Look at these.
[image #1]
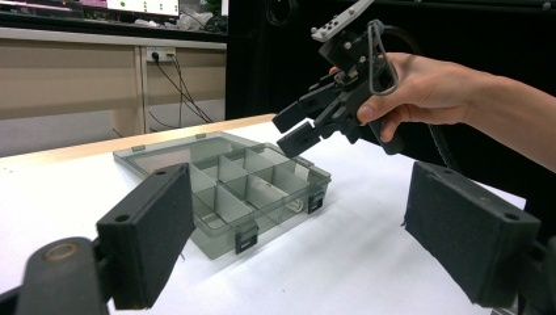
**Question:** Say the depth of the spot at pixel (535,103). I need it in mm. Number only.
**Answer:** 228

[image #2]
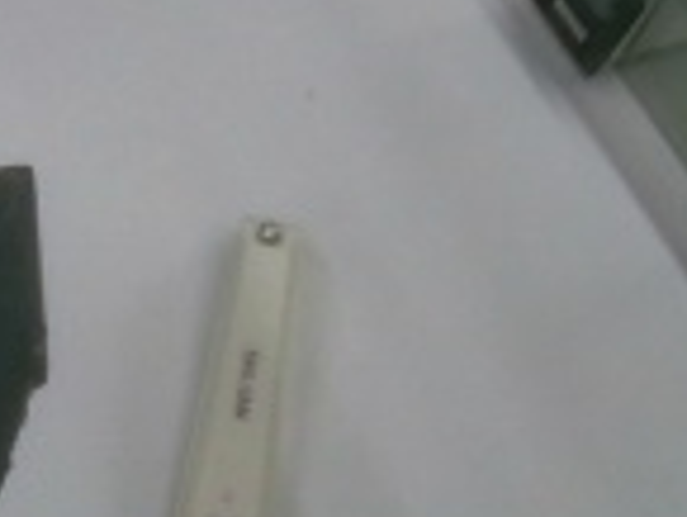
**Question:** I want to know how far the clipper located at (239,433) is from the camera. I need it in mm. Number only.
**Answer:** 168

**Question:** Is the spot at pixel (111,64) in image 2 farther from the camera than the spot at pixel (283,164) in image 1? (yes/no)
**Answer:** No.

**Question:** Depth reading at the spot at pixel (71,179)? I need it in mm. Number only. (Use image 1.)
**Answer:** 376

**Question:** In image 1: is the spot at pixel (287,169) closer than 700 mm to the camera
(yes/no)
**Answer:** Yes.

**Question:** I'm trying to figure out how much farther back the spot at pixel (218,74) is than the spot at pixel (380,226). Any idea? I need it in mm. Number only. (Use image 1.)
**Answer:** 1067

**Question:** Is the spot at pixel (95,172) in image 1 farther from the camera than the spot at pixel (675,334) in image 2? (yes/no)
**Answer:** Yes.

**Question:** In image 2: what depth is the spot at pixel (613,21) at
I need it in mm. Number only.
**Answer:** 214

